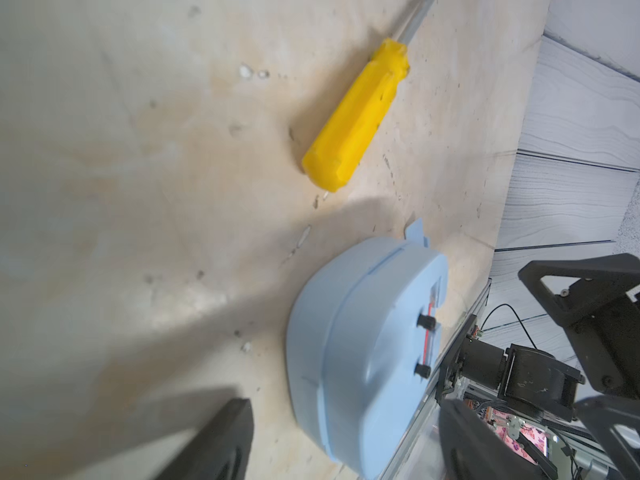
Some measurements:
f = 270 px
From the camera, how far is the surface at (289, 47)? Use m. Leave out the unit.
0.083
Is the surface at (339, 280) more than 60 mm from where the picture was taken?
Yes
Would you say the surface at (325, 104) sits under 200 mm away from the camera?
Yes
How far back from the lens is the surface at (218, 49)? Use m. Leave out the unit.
0.068
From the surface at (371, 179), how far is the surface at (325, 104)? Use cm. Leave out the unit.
4.6
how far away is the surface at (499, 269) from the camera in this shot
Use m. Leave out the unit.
0.657
